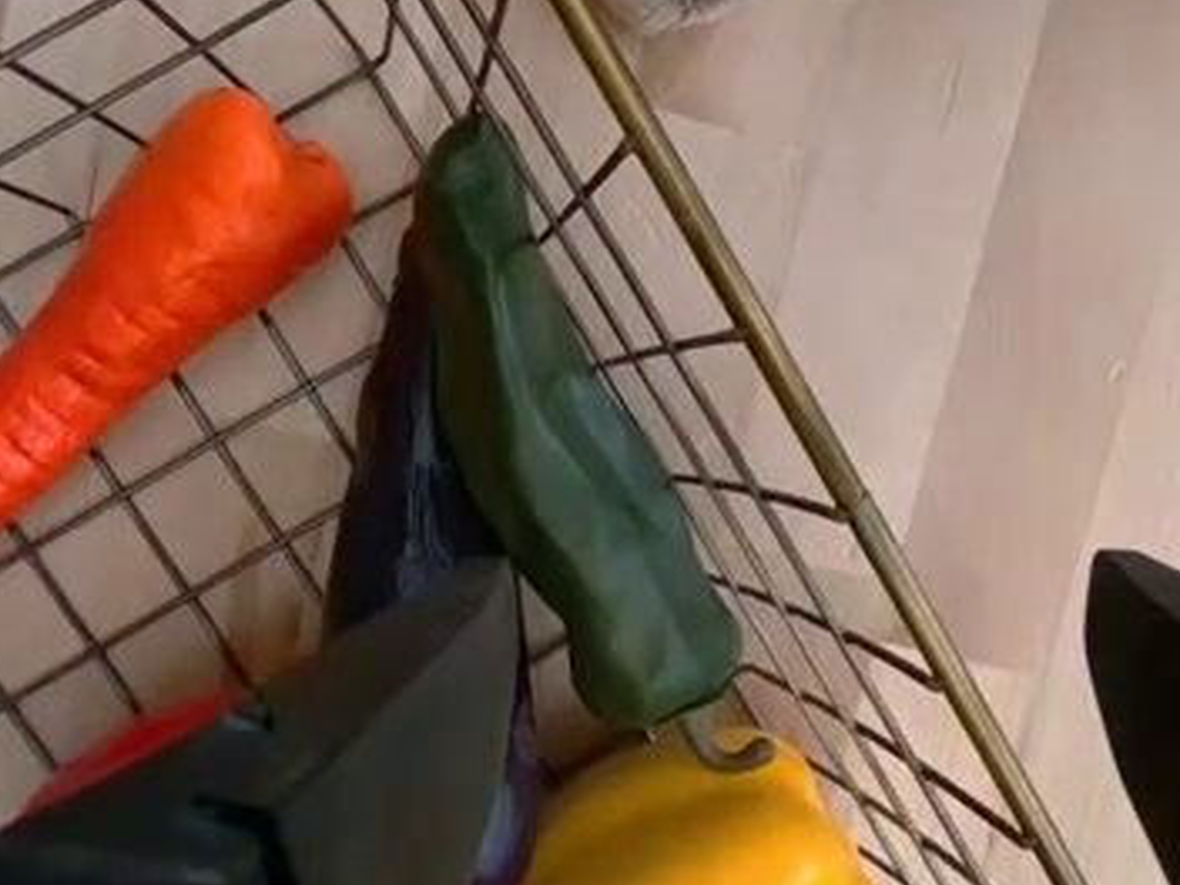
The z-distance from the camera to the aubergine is 8.3 in.
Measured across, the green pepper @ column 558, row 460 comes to 1.3 in.
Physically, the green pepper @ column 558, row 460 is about 4.6 in in length.
